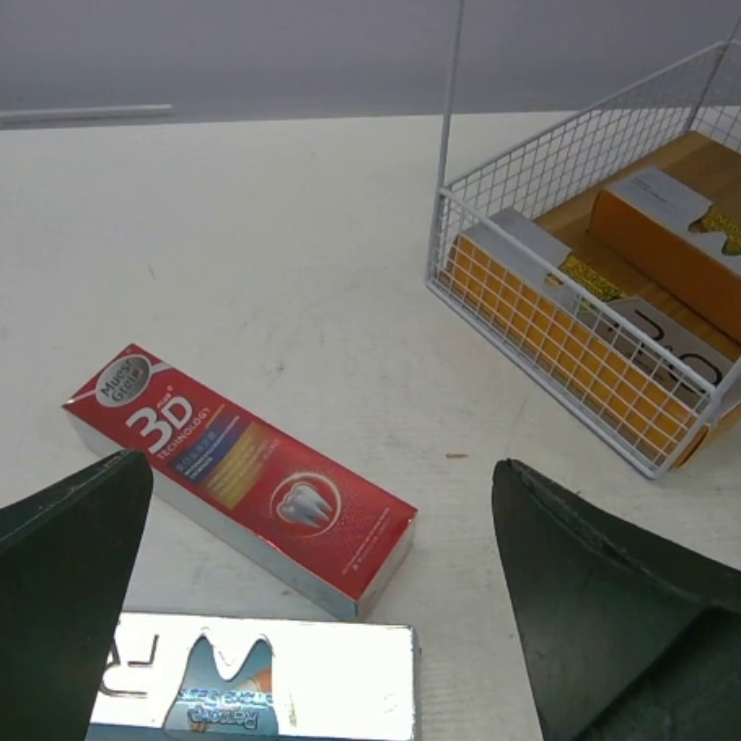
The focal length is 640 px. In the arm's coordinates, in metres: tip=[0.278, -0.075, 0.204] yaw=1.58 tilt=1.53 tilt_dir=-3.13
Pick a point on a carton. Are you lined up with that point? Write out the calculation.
Carton: pixel (313, 521)
Spot straight below the gripper: (333, 654)
Error right in the image ~ -0.010 m
Error up in the image ~ 0.060 m
Image right, in the arm's axes = (cos(yaw), sin(yaw)) = (cos(1.58), sin(1.58)) = (-0.009, 1.000)
Image up, in the arm's axes = (-sin(yaw), cos(yaw)) = (-1.000, -0.009)
Move = error right * image right + error up * image up = -0.010 * (-0.009, 1.000) + 0.060 * (-1.000, -0.009) = (-0.060, -0.011) m
Target = tip + move = (0.278, -0.075) + (-0.060, -0.011) = (0.218, -0.086) m
Distance to move = sqrt((-0.060)**2 + (-0.011)**2) = 0.061 m
Lined up (within 0.02 m)? 0.061 >= 0.02, so no
